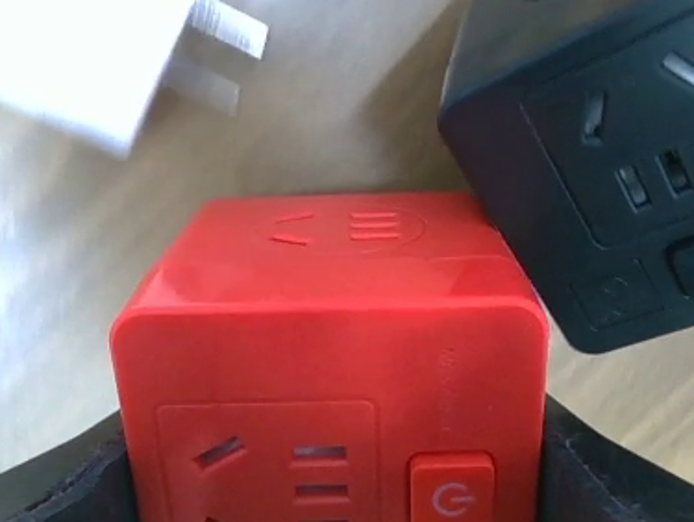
the spot at pixel [380, 82] camera depth	170 mm.
distance camera to the spot at pixel [276, 352]	98 mm.
lens-to-spot at pixel [317, 271] distance	109 mm.
measured distance the spot at pixel [317, 271] to the spot at pixel [130, 323]	28 mm.
the spot at pixel [130, 323] depth	97 mm.
nearest to cam (the spot at pixel [567, 422]|the spot at pixel [111, 295])	The spot at pixel [567, 422].
the spot at pixel [110, 485] distance from lens	100 mm.
point-to-point distance the spot at pixel [276, 352]–the spot at pixel [111, 295]	83 mm.
